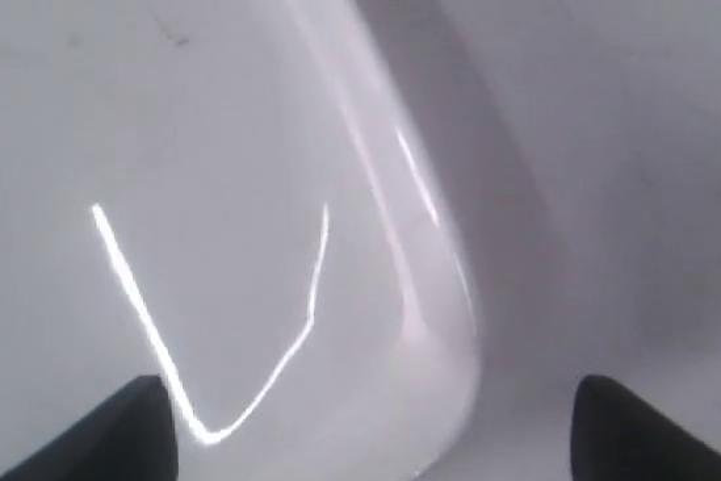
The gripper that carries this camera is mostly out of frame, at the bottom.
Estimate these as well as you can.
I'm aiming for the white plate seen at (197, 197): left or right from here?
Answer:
left
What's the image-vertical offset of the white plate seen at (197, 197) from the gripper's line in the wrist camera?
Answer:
3.4 centimetres up
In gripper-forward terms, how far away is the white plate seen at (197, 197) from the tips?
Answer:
about 7.5 centimetres
